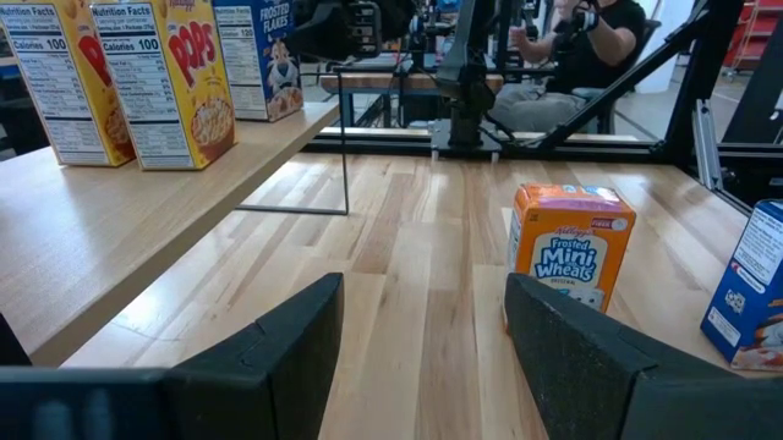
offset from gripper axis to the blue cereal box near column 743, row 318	Right: 244 mm, then down: 108 mm.
